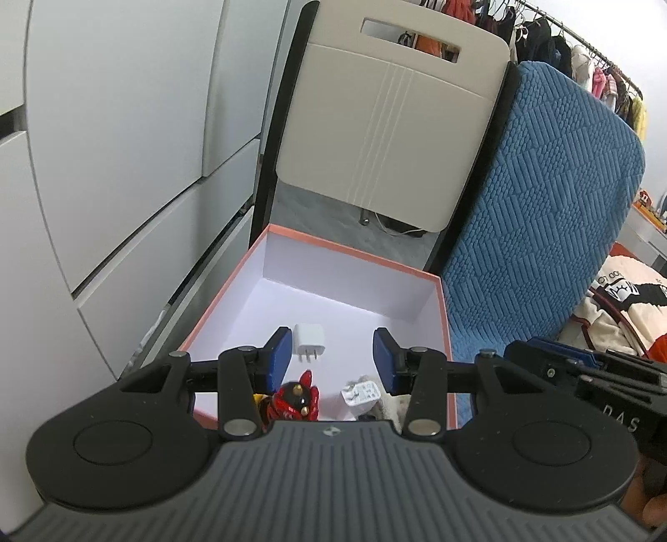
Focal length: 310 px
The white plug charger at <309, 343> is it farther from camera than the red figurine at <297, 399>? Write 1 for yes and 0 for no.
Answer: 1
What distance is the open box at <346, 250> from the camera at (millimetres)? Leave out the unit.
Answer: 511
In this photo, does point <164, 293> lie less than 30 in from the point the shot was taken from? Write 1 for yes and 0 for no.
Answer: 1
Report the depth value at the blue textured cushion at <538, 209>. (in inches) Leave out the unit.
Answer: 17.7
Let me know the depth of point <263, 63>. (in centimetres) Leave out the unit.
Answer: 61.7
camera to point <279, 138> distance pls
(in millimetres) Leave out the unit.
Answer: 474
